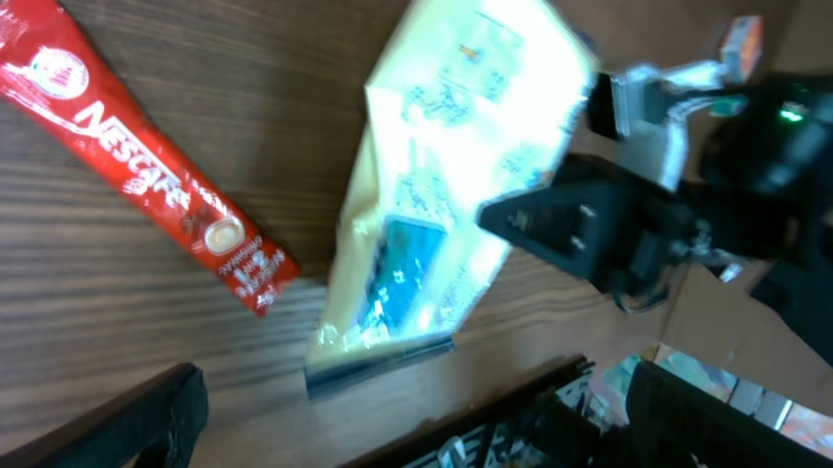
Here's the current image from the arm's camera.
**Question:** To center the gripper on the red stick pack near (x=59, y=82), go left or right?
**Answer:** Left!

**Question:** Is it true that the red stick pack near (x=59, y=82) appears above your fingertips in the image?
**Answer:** Yes.

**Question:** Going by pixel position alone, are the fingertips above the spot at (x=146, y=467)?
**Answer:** Yes.

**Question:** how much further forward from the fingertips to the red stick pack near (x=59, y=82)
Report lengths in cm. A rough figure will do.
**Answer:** The red stick pack near (x=59, y=82) is 8 centimetres ahead.

